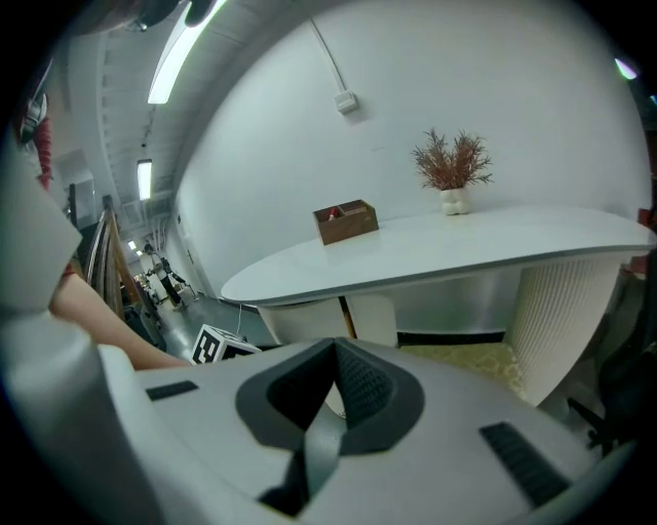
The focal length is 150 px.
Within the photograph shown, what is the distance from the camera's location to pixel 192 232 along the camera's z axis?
2.106 meters

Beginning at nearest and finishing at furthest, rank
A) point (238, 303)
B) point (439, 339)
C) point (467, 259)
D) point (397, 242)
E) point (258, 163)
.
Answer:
point (467, 259) → point (238, 303) → point (397, 242) → point (439, 339) → point (258, 163)

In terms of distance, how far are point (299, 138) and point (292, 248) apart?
2.016 feet

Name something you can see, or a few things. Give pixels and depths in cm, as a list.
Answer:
- wooden box (347, 221): 48.2 cm

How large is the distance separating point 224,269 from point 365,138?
81.87 inches

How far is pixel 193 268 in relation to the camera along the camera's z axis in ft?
9.566

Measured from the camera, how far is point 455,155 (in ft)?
1.145

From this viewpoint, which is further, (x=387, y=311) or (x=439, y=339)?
(x=439, y=339)

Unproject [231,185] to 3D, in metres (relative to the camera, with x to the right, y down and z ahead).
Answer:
(-0.873, -0.650, 1.119)

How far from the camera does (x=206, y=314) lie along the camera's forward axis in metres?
2.114

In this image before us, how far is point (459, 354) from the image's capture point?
31.5cm

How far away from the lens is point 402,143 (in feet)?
1.682

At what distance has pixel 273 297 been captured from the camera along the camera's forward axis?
217 millimetres

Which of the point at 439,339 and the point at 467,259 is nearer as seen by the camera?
the point at 467,259

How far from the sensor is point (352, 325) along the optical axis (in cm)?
33.6

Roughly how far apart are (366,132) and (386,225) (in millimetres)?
433

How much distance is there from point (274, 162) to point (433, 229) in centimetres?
95.0

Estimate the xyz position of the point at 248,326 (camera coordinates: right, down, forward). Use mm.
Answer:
(-921, 735, 1503)
